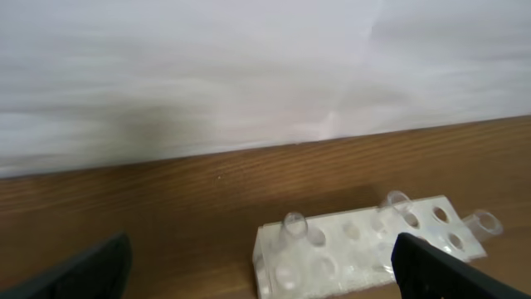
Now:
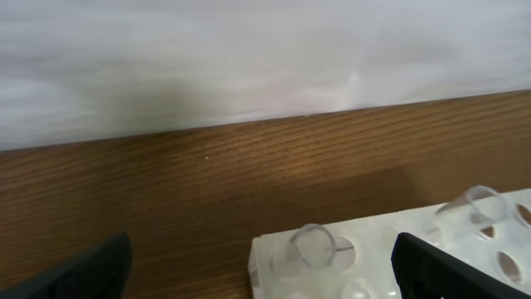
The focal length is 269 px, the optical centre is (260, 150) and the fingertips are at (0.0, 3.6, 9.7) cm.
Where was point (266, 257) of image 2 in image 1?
[267, 239]
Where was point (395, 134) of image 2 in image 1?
[367, 159]
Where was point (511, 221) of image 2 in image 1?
[430, 218]
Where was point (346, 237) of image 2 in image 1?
[319, 227]
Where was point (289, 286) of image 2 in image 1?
[281, 256]
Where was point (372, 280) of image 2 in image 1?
[337, 257]
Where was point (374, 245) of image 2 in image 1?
[338, 234]
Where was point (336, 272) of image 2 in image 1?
[312, 249]
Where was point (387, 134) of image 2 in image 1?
[360, 159]
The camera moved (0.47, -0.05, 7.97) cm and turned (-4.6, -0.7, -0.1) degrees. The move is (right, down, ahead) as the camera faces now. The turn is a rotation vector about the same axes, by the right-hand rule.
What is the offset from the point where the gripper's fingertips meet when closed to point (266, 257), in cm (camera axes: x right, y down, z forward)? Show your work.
Match in image 1: (267, 239)
Lens distortion: small
With the camera's turn undone = (267, 239) rotated by (4.6, 0.7, 0.1) degrees = (270, 216)
Disparity in y = 216 - 257 = -41 px
Pixels from centre = 216 - 150 = 66 px
Depth = (focal length * move down - pixels from centre * move ahead) / disparity = (269 * (-0.05) - 66 * 7.97) / (-41) = (-13.45 - 526.02) / (-41) = -539.47 / (-41) = 13.2 cm
Right of the camera = (x - centre x) * depth / focal length = (266 - 260) * 13.2 / 269 = 0.3 cm
Down from the camera = (y - centre y) * depth / focal length = (257 - 150) * 13.2 / 269 = 5.3 cm
Offset = (right, down, depth) - fingertips = (0.3, 5.3, 13.2) - (0.0, 3.6, 9.7) = (0.3, 1.7, 3.5) cm
Would closing now pinch that exact spot? no
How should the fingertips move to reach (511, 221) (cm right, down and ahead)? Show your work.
Match in image 1: (430, 218)
Lens distortion: small
With the camera's turn undone = (430, 218) rotated by (4.6, 0.7, 0.1) degrees = (432, 196)
Disparity in x = 432 - 511 = -79 px
Pixels from centre = 432 - 260 = 172 px
Depth = (focal length * move right - pixels from centre * move ahead) / disparity = (269 * 0.47 - 172 * 7.97) / (-79) = (126.43 - 1370.84) / (-79) = -1244.41 / (-79) = 15.8 cm
Right of the camera ~ 14.9 cm
Down from the camera ~ 4.2 cm
Offset = (right, down, depth) - fingertips = (14.9, 4.2, 15.8) - (0.0, 3.6, 9.7) = (14.9, 0.6, 6.1) cm
Would closing now pinch that exact spot? no
